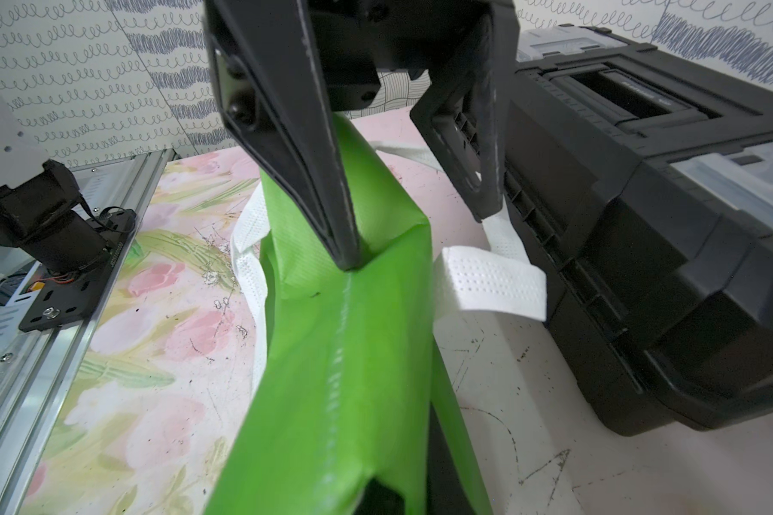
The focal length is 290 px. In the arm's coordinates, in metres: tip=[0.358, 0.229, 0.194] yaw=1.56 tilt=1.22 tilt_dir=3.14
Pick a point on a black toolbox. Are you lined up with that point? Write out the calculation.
Black toolbox: pixel (685, 281)
Where the gripper would land, going straight down: (410, 490)
Error right in the image: about 0.138 m
Error up in the image: about 0.061 m
Image right, in the arm's axes = (cos(yaw), sin(yaw)) = (cos(1.56), sin(1.56)) = (0.011, 1.000)
Image up, in the arm's axes = (-sin(yaw), cos(yaw)) = (-1.000, 0.011)
Move = error right * image right + error up * image up = 0.138 * (0.011, 1.000) + 0.061 * (-1.000, 0.011) = (-0.059, 0.139) m
New position = tip + move = (0.358, 0.229) + (-0.059, 0.139) = (0.299, 0.368) m
Distance to move = sqrt((-0.059)^2 + 0.139^2) = 0.151 m
Lined up (within 0.02 m)? 0.151 >= 0.02, so no
